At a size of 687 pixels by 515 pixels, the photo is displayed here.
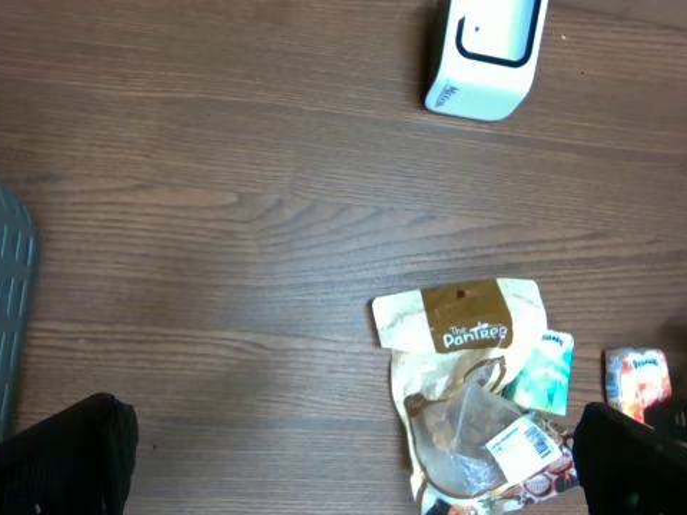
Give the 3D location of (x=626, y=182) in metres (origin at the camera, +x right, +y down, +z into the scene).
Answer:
(0.305, -0.081, 0.494)

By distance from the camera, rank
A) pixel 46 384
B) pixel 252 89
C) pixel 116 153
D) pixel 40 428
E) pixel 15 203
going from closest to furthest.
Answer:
pixel 40 428 < pixel 15 203 < pixel 46 384 < pixel 116 153 < pixel 252 89

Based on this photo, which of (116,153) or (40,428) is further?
(116,153)

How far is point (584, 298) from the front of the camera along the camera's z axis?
46.4cm

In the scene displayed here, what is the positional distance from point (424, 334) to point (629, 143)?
0.32 metres

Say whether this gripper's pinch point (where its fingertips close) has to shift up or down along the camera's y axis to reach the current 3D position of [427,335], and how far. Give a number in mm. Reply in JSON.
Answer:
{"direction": "down", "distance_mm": 36}

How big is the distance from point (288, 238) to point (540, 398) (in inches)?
10.55

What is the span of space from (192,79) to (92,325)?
0.24m

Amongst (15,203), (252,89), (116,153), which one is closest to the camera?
(15,203)

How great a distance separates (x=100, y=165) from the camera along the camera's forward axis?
40.6 centimetres

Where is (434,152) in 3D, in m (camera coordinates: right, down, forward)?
(0.090, -0.104, 0.461)

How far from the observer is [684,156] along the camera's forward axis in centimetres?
51.3

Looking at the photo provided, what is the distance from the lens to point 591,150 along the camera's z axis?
493 millimetres

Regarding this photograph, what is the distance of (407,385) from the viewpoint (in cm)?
41.7

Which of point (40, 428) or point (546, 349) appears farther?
point (546, 349)

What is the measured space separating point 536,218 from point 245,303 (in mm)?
299

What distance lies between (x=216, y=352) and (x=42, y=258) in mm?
164

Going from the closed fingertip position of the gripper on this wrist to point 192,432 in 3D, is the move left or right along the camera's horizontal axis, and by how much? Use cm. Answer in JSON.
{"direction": "left", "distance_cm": 12.6}

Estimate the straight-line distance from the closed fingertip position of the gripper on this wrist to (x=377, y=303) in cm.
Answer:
33.2

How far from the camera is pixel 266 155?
432 millimetres

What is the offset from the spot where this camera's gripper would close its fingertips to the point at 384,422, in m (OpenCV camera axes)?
(0.036, 0.113, 0.317)

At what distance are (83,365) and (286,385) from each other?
0.17 m

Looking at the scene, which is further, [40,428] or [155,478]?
[155,478]

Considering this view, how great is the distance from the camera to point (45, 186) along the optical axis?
0.40 metres

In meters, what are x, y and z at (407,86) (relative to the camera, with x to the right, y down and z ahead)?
(0.064, -0.172, 0.467)

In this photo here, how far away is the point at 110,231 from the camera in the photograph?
39.9 centimetres

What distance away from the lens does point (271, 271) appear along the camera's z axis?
0.42 m
